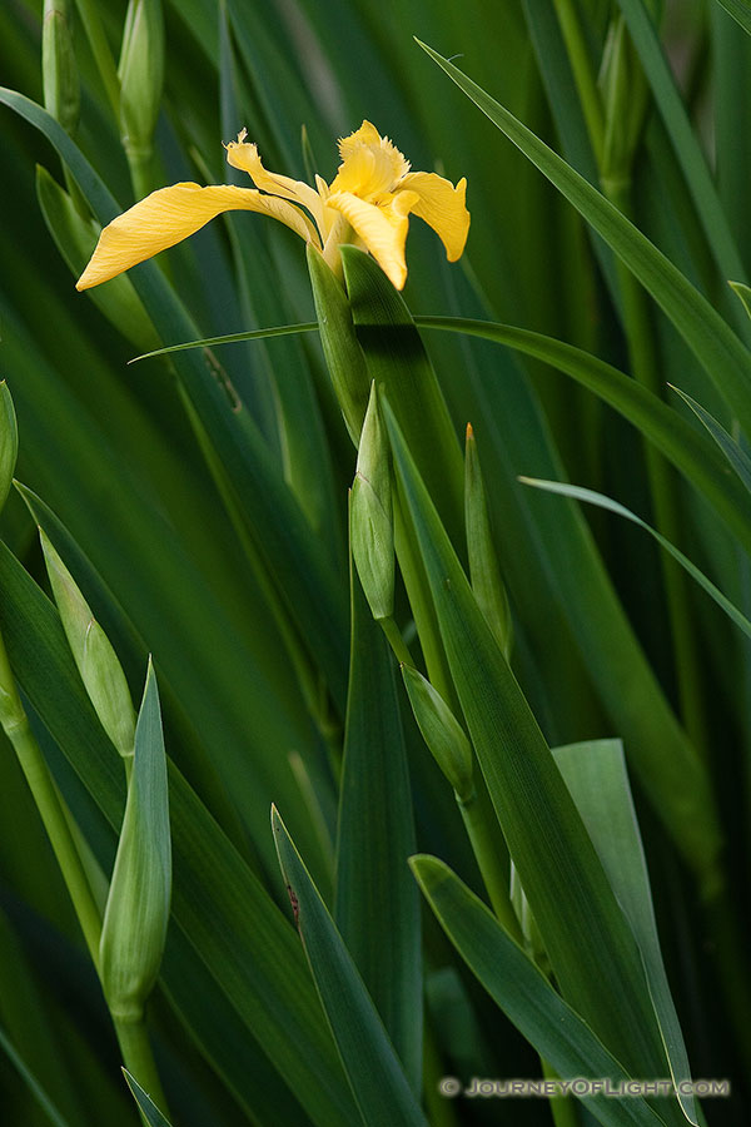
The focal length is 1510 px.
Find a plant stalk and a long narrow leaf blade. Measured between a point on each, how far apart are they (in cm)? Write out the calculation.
Plant stalk: pixel (140, 1058), depth ≈ 33.6 cm
Long narrow leaf blade: pixel (536, 805), depth ≈ 33.6 cm
Offset in the image plane ≈ 10.5 cm
Depth offset = 33.6 - 33.6 = 0.0 cm
Straight-line distance = sqrt(offset in the image plane^2 + depth offset^2) = sqrt(10.5^2 + 0.0^2) = 10.5 cm
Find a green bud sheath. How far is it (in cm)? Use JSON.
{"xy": [139, 874], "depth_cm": 32.1}
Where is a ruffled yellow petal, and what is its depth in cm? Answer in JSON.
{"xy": [179, 223], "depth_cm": 32.5}
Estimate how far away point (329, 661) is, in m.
0.430
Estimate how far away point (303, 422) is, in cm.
45.1
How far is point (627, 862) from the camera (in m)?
0.371
